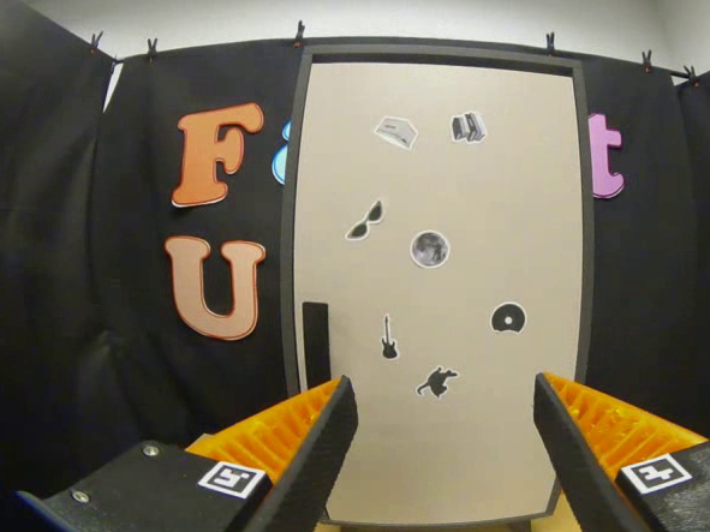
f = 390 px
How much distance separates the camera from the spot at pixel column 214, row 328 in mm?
1060 mm.
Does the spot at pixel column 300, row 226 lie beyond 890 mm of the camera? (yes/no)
No.
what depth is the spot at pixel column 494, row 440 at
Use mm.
453 mm.
